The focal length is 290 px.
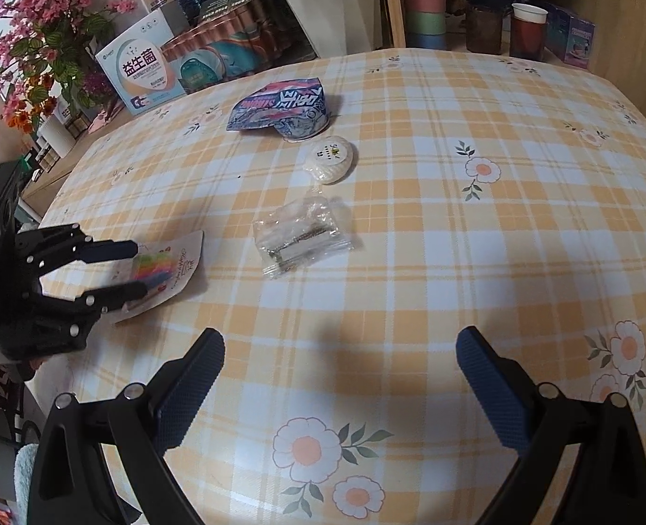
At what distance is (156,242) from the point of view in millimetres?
247

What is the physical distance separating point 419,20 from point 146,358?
557 mm

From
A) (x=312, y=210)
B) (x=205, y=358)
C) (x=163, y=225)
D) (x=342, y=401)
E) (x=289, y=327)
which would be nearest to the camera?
(x=205, y=358)

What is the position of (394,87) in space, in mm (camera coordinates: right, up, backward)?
(81, 203, -286)

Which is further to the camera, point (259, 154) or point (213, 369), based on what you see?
point (259, 154)

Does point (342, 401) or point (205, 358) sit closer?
point (205, 358)

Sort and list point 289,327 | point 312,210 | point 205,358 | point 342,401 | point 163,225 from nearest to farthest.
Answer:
point 205,358 < point 342,401 < point 289,327 < point 312,210 < point 163,225

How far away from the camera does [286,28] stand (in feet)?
1.54

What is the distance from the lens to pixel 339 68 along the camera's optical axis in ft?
1.14

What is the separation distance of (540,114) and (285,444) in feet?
1.24

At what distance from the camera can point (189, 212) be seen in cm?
25.4

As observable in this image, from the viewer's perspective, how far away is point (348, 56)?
0.37 metres

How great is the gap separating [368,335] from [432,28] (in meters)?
0.47

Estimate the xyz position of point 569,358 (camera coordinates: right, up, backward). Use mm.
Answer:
(142, -59, -117)

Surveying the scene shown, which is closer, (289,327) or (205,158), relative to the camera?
(289,327)

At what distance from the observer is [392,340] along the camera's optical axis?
0.509ft

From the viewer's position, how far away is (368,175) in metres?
0.22

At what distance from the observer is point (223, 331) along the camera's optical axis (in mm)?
183

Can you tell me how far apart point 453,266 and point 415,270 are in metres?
0.03

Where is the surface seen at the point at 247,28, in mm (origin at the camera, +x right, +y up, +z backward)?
(-138, 397, -363)

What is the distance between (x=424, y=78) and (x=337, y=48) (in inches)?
7.77

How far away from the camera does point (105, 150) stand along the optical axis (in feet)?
1.52

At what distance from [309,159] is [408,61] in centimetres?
25.1
